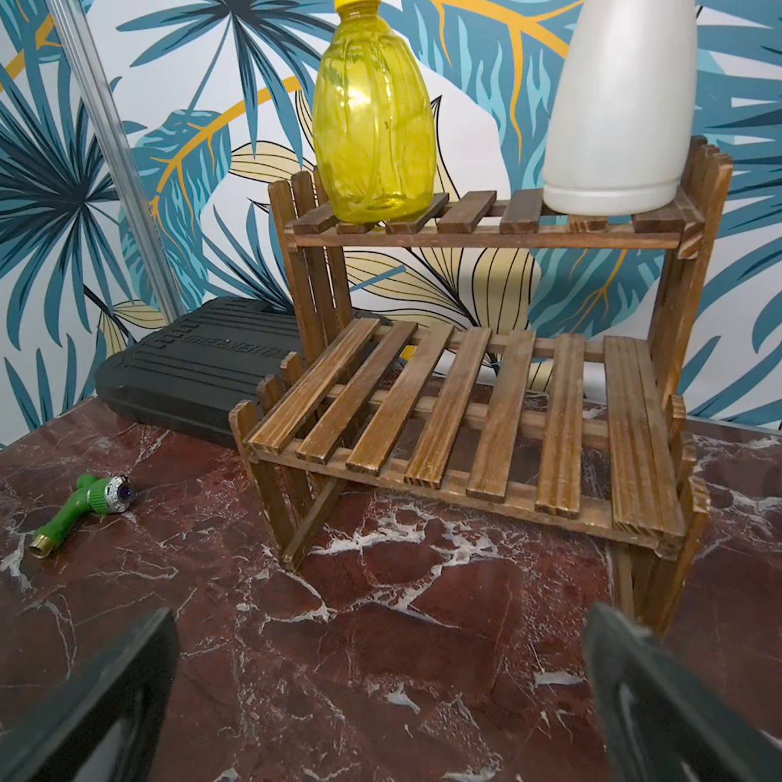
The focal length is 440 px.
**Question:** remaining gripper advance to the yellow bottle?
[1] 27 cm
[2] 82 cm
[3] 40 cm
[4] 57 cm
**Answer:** 1

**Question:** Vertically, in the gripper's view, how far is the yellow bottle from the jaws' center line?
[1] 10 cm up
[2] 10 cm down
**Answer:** 1

